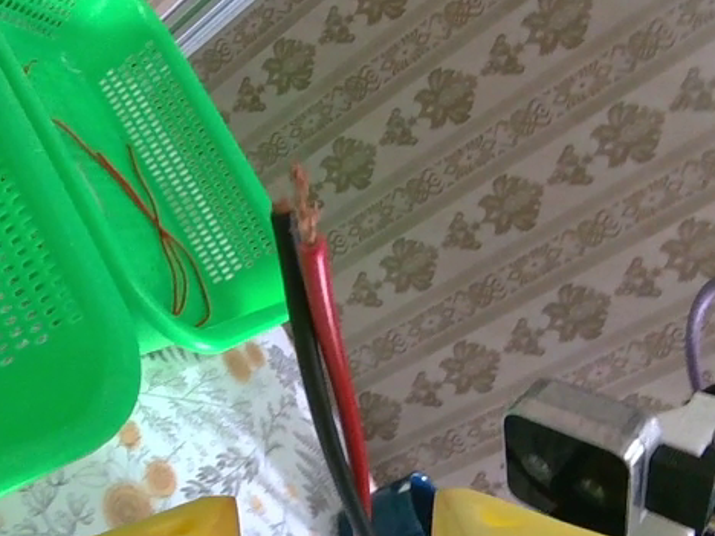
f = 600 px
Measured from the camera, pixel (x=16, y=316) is 310mm away.
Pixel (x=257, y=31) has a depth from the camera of 738mm.
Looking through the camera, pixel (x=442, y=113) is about 688mm away.
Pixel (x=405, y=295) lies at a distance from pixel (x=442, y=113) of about 212mm.
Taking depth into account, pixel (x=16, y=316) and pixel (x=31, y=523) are 113mm apart.
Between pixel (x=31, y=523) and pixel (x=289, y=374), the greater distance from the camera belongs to pixel (x=289, y=374).
